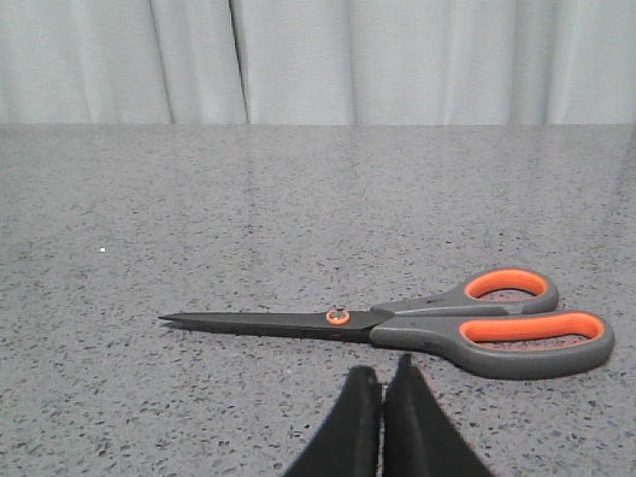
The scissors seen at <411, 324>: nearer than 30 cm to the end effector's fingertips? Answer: Yes.
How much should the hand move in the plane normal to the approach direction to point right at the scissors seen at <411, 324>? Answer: Right 1.3 cm, down 5.3 cm.
